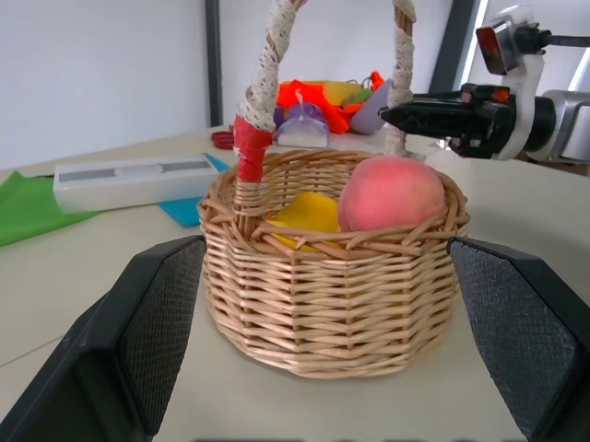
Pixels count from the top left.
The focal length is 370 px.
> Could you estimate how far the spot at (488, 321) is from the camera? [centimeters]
8.2 centimeters.
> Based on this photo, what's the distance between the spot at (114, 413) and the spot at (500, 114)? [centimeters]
33.0 centimeters.
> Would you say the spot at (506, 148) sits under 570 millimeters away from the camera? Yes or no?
Yes.
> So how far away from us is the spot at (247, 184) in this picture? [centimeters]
19.7 centimeters.
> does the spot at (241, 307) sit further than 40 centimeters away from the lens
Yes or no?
No.
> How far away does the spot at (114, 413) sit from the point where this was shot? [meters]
0.061 meters.
